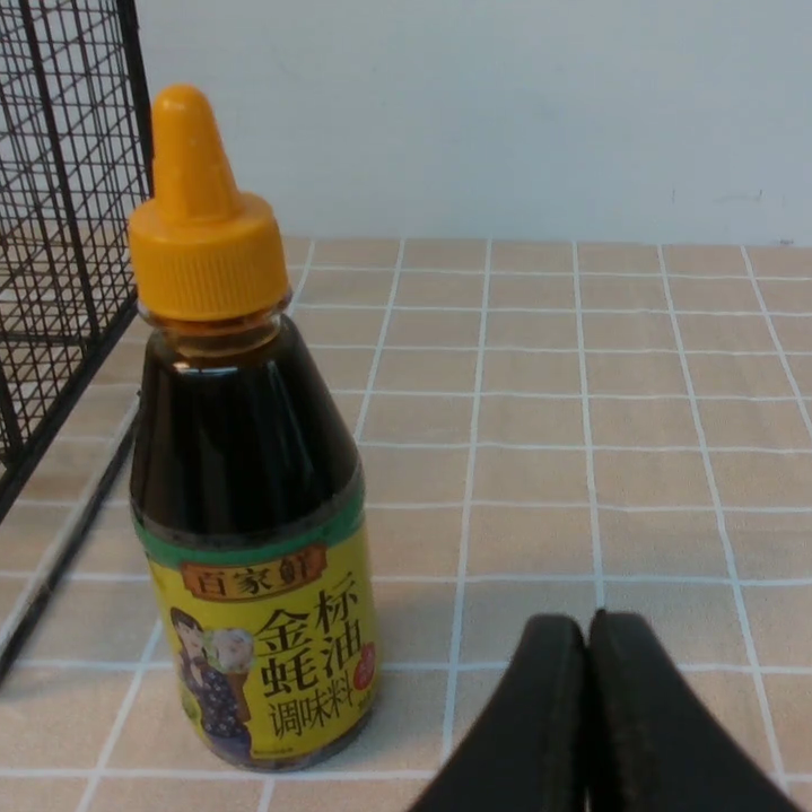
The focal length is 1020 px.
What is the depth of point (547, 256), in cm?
58.1
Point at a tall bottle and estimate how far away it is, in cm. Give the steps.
Position in the image: (247, 492)
Endpoints: (134, 439), (337, 414)
Size in pixels = √((337 − 134)² + (439 − 414)²) = 205 px
Actual size ≈ 4.6 cm
Depth = focal length × actual size ÷ size in pixels = 1020 × 4.6 ÷ 205 = 22.9 cm
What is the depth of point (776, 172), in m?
0.572
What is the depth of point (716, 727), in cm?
8.9
